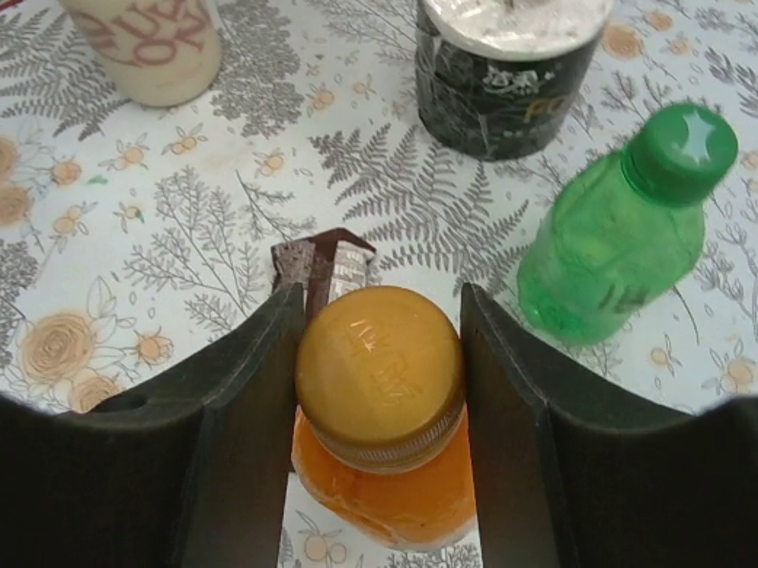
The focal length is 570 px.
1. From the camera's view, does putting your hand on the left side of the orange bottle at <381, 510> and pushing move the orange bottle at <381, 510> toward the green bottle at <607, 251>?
yes
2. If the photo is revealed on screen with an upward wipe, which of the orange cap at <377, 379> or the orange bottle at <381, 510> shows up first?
the orange bottle
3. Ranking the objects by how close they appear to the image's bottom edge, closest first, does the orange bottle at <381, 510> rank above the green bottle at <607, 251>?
yes
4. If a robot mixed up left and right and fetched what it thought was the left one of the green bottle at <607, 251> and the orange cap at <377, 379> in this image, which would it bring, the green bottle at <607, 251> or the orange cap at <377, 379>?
the green bottle
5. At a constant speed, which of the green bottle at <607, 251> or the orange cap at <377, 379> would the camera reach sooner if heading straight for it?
the orange cap
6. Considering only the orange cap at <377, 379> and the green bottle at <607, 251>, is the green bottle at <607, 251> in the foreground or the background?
the background
